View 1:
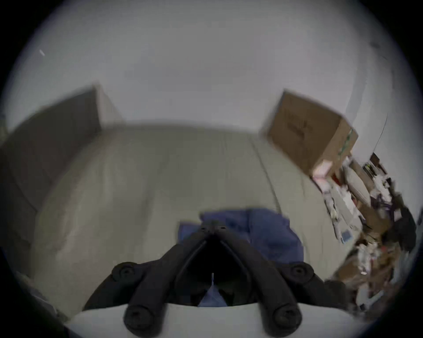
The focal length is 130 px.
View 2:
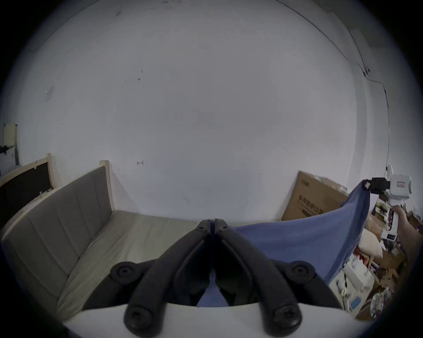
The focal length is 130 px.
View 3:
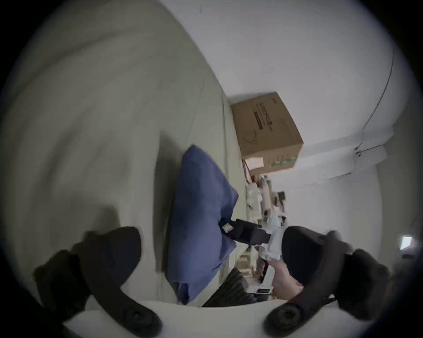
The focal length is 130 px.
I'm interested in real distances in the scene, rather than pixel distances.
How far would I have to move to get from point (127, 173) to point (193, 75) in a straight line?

Roughly 39.0 centimeters in a straight line.

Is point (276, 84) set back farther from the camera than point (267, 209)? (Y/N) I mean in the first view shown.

Y

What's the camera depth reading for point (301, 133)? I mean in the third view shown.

The camera is 154.6 centimeters from point (301, 133).

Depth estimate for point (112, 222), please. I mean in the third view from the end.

27.5 centimeters.

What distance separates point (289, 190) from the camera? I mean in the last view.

Its depth is about 295.0 centimeters.

